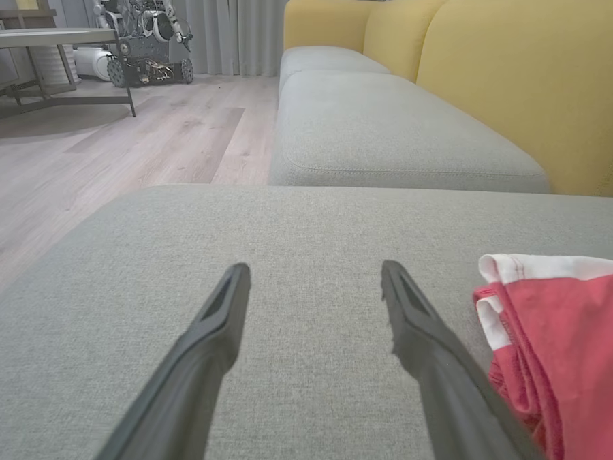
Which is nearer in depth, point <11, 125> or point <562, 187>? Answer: point <562, 187>
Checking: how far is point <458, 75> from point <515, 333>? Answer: 47.0 inches
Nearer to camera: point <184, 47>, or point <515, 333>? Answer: point <515, 333>
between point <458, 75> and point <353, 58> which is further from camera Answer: point <353, 58>
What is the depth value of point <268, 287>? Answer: 10.8 inches
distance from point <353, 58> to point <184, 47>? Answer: 69.3 inches
